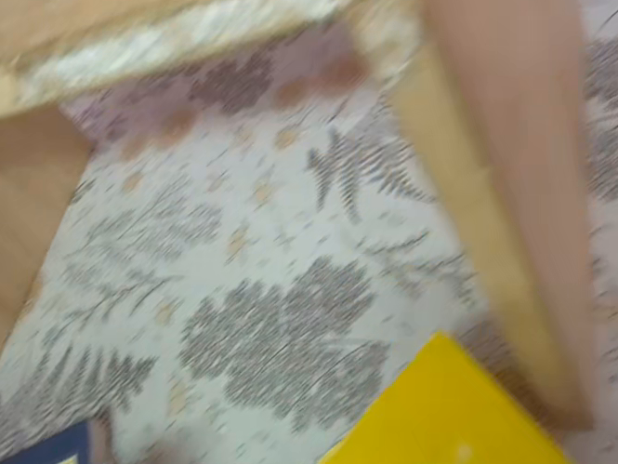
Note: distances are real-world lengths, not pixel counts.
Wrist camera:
| the spot at pixel (x=341, y=203)–the spot at pixel (x=75, y=209) distance | 24.8 cm |
| the spot at pixel (x=466, y=398) camera distance | 24.6 cm |
| depth reading for the spot at pixel (x=341, y=203) | 36.8 cm |
| more remote of the spot at pixel (x=346, y=306) and the spot at pixel (x=502, y=447) | the spot at pixel (x=346, y=306) |
| depth reading for the spot at pixel (x=55, y=230) | 49.1 cm |
| the spot at pixel (x=98, y=16) depth value | 13.2 cm |
| estimated depth of the spot at pixel (x=75, y=209) | 49.8 cm |
